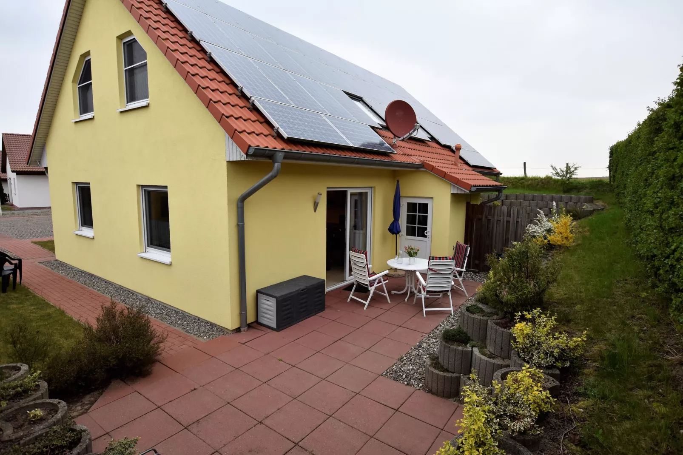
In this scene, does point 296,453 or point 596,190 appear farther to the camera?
point 596,190

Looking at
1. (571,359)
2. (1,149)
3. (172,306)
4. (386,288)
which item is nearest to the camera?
(571,359)

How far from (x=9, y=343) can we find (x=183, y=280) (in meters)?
2.65

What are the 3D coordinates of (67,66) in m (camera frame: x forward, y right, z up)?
(9.32, -7.10, 4.17)

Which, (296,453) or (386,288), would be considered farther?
(386,288)

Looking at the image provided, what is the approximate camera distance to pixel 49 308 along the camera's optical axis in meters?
7.35

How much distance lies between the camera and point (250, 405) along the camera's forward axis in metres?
4.17

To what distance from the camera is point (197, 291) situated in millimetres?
6574

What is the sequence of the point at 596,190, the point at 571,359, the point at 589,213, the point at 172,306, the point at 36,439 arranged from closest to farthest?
the point at 36,439 < the point at 571,359 < the point at 172,306 < the point at 589,213 < the point at 596,190

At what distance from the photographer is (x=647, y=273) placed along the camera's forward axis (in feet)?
17.3

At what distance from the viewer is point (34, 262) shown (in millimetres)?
11297

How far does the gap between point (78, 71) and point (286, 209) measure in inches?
279

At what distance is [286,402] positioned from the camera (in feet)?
13.9

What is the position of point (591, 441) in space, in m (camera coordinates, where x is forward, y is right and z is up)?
(2.70, 1.88, -1.61)

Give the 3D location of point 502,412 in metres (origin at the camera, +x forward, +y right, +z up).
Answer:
(2.98, 1.34, -1.54)

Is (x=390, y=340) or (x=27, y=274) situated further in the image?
(x=27, y=274)

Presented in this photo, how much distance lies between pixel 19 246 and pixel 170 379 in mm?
13828

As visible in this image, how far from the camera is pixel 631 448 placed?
244 cm

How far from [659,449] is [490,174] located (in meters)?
12.4

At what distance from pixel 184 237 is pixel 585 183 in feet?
73.9

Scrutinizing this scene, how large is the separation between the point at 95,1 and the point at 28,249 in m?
10.1

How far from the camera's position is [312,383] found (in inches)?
183

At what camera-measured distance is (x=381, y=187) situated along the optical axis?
30.8ft
